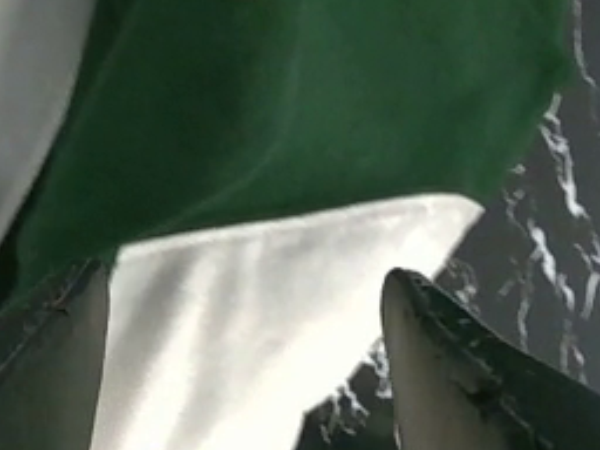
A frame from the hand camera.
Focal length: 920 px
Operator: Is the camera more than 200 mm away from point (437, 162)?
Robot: Yes
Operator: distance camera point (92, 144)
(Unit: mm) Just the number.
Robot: 197
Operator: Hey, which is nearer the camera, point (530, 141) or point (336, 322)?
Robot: point (336, 322)
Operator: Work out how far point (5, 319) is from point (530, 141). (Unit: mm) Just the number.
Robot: 292
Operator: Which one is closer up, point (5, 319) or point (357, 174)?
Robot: point (5, 319)
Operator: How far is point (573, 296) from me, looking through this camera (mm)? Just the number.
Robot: 420
